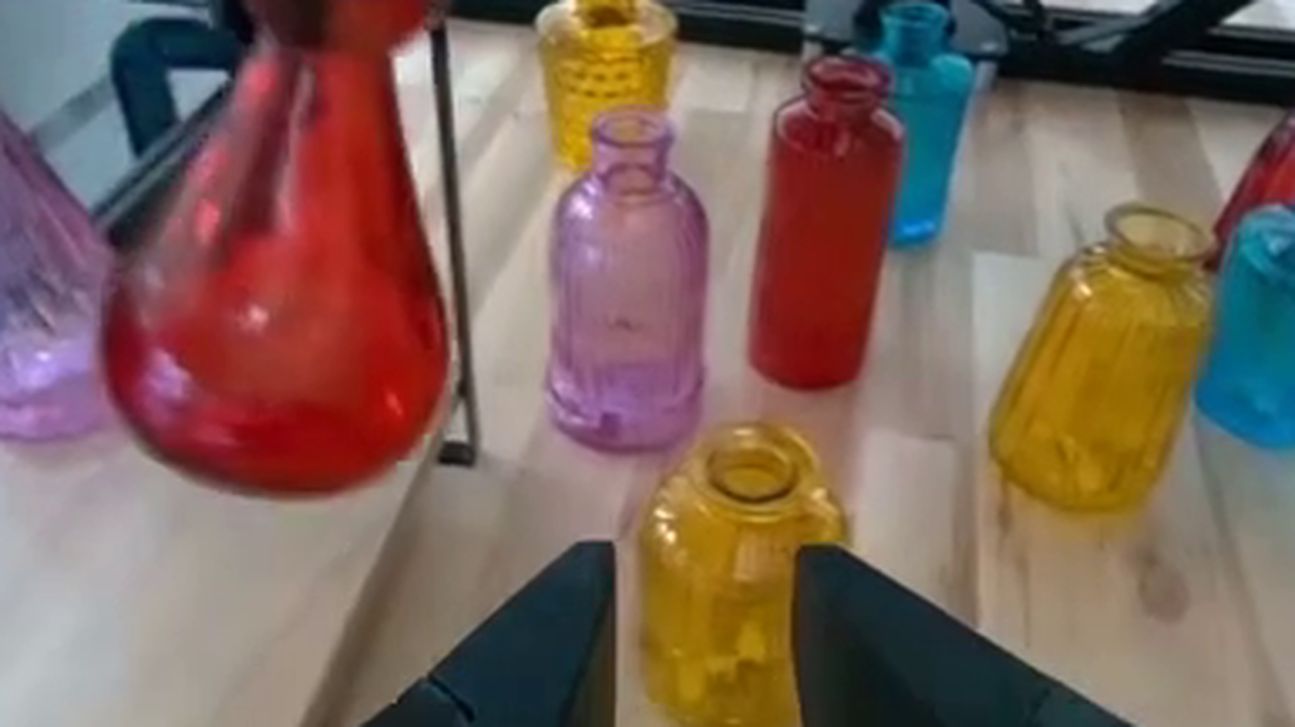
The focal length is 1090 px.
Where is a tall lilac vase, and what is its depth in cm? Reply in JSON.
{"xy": [18, 257], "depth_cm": 34.5}
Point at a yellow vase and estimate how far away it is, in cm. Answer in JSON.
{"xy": [1101, 378], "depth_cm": 38.1}
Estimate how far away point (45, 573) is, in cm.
33.2
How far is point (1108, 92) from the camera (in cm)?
67.5
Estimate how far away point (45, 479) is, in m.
0.362
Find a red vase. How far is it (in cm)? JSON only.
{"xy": [270, 314], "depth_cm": 19.8}
